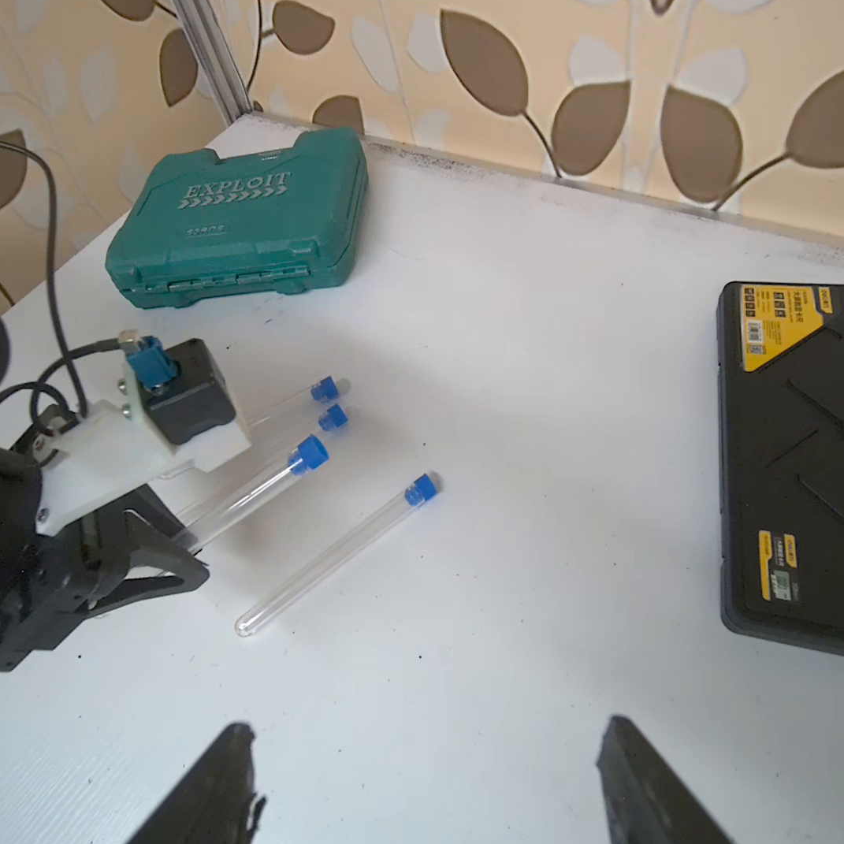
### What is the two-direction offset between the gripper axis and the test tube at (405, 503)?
left: 0.010 m, down: 0.118 m

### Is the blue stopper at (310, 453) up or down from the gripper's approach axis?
down

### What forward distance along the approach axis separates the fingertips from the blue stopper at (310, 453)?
roughly 0.256 m

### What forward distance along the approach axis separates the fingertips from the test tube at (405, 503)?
roughly 0.271 m

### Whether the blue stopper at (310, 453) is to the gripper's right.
no

